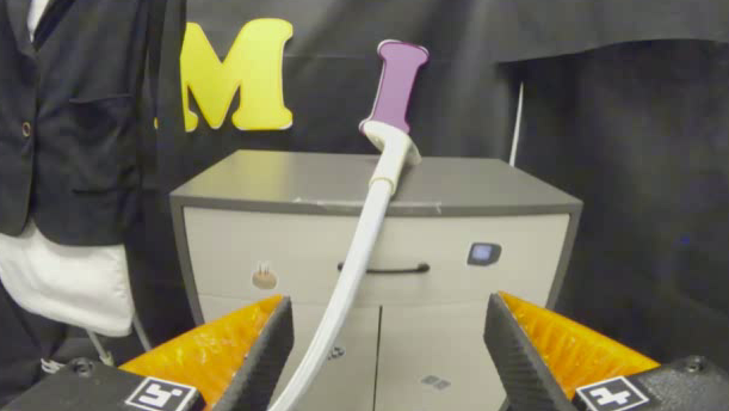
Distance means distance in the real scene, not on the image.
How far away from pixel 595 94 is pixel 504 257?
0.426 meters

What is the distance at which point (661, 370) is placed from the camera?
0.073m

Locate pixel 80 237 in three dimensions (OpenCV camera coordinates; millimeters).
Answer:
(-449, 79, 481)

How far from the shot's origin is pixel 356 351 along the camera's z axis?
532 millimetres

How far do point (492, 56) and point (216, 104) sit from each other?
715mm

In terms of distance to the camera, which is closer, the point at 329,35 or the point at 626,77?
the point at 626,77

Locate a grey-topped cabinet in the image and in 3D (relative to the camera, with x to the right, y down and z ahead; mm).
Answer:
(464, 184), at (145, -33, 545)

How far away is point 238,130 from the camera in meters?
0.911

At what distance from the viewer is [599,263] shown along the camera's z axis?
64.5 centimetres

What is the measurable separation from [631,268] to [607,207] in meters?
0.144

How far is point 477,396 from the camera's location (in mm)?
585

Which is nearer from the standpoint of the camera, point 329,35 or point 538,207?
point 538,207

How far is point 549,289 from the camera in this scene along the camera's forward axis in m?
0.510

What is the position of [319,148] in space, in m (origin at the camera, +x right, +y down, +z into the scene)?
(-0.115, -0.161, 0.957)

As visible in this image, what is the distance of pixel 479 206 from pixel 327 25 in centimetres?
68.9

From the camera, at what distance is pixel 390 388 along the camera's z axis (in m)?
0.564

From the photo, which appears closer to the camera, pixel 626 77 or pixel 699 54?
pixel 699 54

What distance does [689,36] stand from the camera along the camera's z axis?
310 mm
